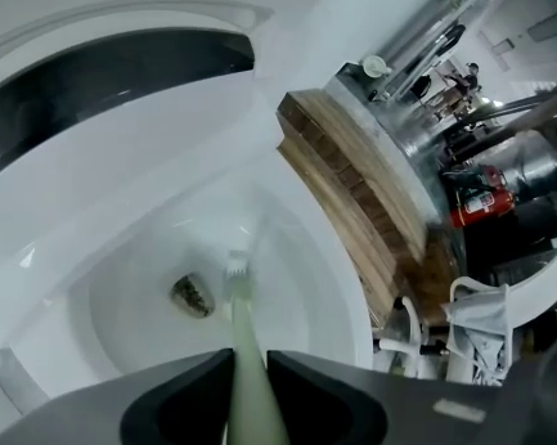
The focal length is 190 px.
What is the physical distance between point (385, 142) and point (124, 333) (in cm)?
128.8

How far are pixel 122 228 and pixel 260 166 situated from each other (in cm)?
19.1

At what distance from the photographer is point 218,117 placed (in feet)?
0.615

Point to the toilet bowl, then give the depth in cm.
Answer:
(131, 308), 22.8 cm

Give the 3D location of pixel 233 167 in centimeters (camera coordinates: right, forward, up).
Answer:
(-5.2, 22.9, 6.7)

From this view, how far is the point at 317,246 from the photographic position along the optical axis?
270mm

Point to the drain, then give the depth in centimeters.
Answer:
[192,296], 39.0 centimeters

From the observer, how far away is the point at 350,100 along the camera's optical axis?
1000 millimetres

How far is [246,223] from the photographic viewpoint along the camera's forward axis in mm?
335

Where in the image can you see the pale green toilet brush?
(238, 313)

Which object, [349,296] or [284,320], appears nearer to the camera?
[349,296]

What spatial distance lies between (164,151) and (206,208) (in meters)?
0.167

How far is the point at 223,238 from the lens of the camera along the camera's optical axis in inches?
13.56

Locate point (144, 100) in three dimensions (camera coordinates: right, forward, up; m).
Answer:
(-0.088, 0.109, 0.090)

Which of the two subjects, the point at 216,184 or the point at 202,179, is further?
the point at 216,184

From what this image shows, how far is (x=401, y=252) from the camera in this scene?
34.88 inches

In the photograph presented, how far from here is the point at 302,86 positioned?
0.873 metres

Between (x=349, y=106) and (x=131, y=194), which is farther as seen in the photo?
(x=349, y=106)

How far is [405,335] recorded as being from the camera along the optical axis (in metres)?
0.933

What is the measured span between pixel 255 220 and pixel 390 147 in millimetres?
1025
